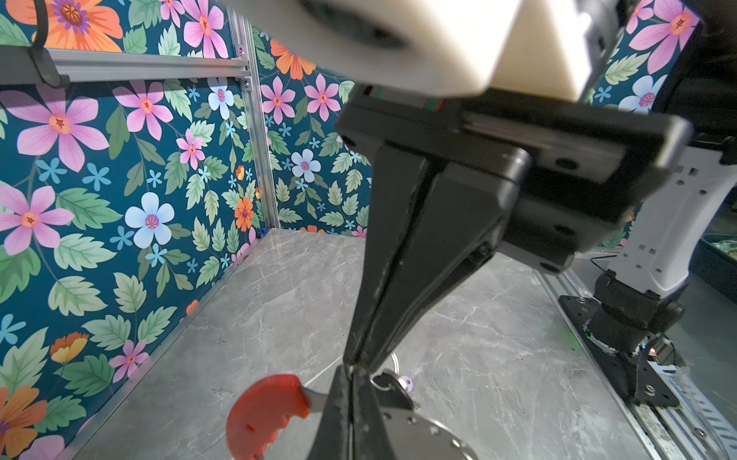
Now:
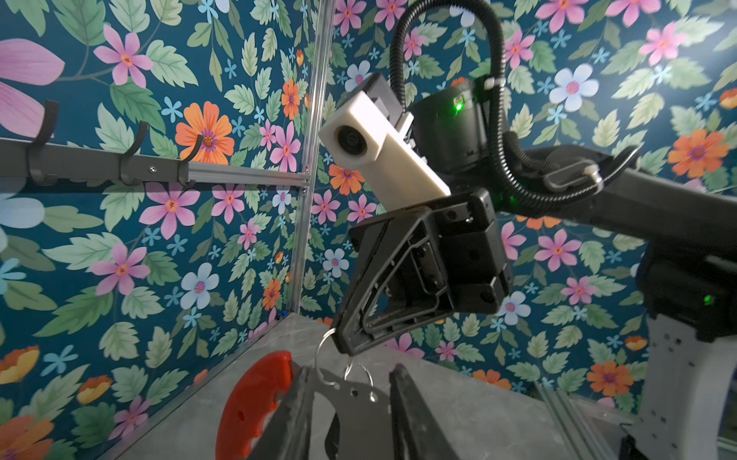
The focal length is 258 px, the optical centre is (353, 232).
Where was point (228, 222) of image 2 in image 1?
[158, 138]
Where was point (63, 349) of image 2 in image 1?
[2, 320]
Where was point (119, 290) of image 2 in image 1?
[41, 244]
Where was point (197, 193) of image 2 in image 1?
[93, 102]
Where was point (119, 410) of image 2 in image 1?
[112, 357]
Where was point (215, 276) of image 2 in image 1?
[168, 206]
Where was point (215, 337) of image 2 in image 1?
[193, 269]
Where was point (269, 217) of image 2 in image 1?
[212, 124]
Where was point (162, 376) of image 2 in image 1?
[148, 317]
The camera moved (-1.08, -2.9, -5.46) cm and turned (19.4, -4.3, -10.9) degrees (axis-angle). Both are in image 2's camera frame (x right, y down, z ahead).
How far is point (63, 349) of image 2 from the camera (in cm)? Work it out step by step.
Match in image 1: (2, 320)
Lens distortion: small, but non-square pixels can throw off triangulation
Estimated depth ≈ 32.5 cm
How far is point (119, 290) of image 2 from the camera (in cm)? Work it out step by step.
Match in image 1: (41, 244)
Lens distortion: small
With the camera's turn undone = (41, 244) rotated by (-19.4, 4.3, 10.9) degrees = (71, 274)
Shift in x = 71 - 119 = -48 px
Pixels from centre = 71 - 353 = -282 px
Depth = (focal length · move right - pixels from centre · move ahead) / shift = (258 · (-1.08) - (-282) · (-5.46)) / (-48) = (-278.64 - 1539.72) / (-48) = -1818.36 / (-48) = 37.9 cm
